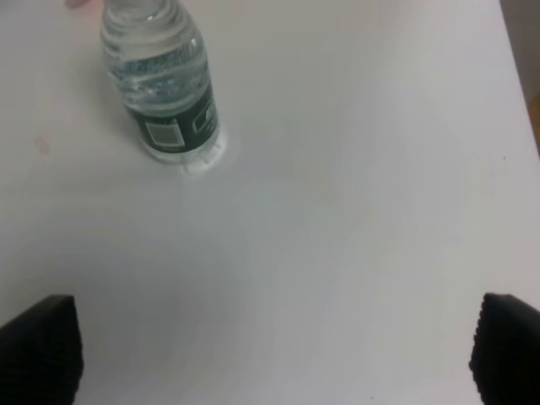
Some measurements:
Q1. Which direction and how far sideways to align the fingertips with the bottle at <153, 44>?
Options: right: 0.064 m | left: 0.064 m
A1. left: 0.064 m

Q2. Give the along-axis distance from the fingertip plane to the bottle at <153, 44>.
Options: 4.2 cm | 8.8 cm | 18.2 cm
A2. 18.2 cm

